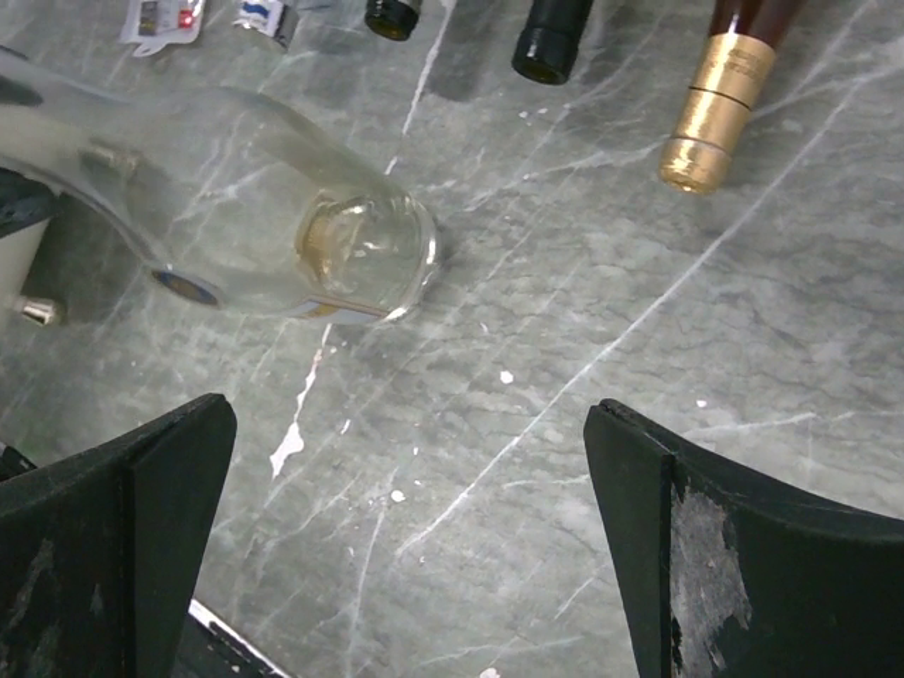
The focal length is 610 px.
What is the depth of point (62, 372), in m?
0.48
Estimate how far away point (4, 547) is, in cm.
7.1
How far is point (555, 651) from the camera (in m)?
0.31
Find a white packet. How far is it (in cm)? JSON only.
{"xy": [153, 28], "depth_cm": 46.0}
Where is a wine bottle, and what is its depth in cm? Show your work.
Position in the image: (705, 151)
Edges: (696, 74), (755, 101)
Apparent span = √((755 − 696)² + (101 − 74)²) = 65 px
Actual span ≈ 2.7 cm
Depth = focal length × actual span ÷ apparent span = 610 × 2.7 ÷ 65 = 25.3 cm
